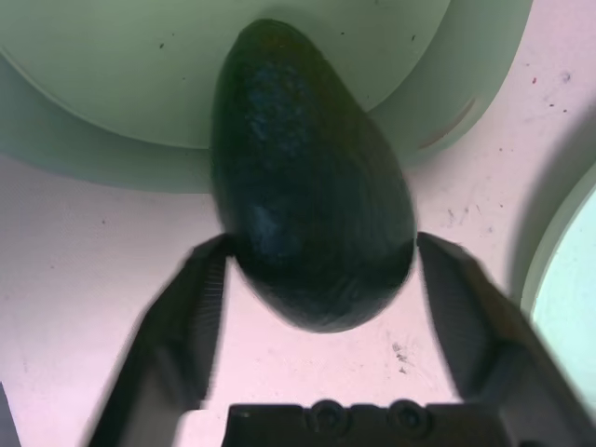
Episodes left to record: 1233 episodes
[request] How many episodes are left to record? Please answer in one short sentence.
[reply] There are 1233 episodes left to record.
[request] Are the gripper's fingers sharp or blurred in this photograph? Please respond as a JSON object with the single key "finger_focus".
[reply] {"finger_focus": "blurred"}
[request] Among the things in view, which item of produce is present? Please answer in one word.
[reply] Avocado
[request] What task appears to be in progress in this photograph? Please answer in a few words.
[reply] Moving an avocado to or from a plate
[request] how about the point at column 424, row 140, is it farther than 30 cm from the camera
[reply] No.
